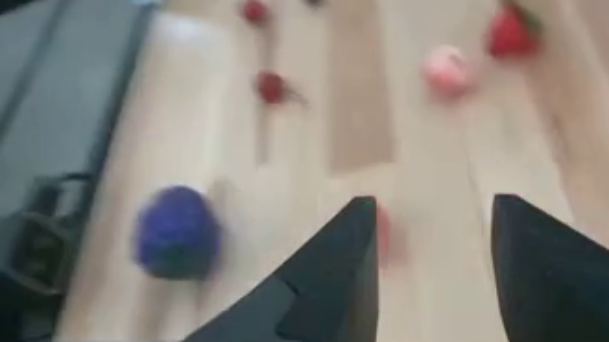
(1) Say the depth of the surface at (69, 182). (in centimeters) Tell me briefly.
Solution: 47.9 cm.
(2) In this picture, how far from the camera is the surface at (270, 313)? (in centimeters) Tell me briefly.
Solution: Depth: 6.6 cm.
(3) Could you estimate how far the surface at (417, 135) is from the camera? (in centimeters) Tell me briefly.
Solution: Close to 37.0 cm.
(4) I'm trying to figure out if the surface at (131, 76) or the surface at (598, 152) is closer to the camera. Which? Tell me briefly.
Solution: Looks like the surface at (598, 152).
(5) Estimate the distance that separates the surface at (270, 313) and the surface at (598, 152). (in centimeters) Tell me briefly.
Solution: approx 29.1 cm
